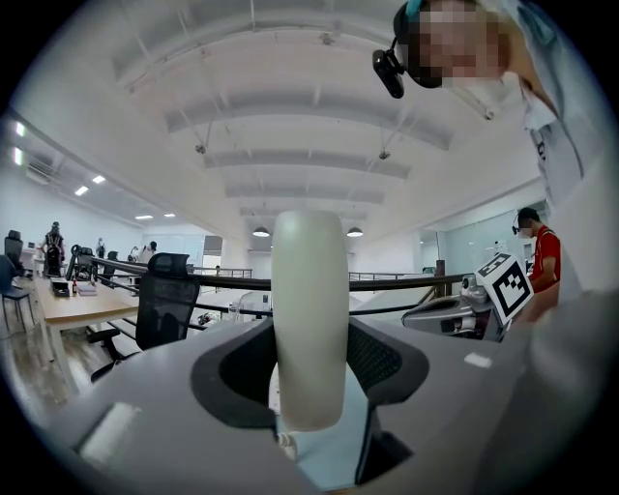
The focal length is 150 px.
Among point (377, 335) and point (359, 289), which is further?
point (359, 289)

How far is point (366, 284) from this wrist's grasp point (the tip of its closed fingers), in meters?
0.995

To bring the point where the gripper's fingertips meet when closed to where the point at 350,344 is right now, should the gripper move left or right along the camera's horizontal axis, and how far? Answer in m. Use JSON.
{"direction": "right", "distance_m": 0.019}

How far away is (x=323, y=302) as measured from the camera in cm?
7.8

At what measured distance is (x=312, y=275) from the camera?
0.261ft

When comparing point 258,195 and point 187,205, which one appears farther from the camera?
point 258,195

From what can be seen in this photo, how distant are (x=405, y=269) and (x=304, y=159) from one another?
4312mm

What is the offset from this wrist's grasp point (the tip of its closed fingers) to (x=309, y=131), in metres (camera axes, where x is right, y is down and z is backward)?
(0.019, -2.449, -2.440)

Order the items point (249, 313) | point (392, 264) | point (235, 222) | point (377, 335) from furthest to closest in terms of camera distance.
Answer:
point (235, 222), point (392, 264), point (249, 313), point (377, 335)

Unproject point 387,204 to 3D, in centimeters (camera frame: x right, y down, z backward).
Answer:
(278.9, -148.7, -468.8)

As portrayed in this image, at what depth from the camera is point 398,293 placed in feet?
8.243

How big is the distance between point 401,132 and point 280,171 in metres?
3.198

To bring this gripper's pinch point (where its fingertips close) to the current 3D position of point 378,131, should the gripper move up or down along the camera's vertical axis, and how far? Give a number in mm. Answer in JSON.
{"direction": "up", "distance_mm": 2327}

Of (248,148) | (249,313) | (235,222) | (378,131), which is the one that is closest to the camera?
(249,313)

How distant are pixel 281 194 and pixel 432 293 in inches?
202.77

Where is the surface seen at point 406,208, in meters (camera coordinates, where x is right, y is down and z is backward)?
(2.907, -1.129, -3.768)

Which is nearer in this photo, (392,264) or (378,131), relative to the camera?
(378,131)

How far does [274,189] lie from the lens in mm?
4837

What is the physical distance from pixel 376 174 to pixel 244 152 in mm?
3624

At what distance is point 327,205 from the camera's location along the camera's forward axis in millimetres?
5442

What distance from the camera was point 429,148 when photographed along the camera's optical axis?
2243mm

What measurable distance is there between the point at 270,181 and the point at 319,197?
173.6 centimetres

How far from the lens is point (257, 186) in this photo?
15.190ft

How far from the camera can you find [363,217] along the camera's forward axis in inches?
239.59

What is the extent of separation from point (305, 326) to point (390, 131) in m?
3.395

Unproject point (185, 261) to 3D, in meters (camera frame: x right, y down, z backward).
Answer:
(-0.786, 0.097, -0.761)

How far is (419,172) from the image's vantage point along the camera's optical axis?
3.108 m
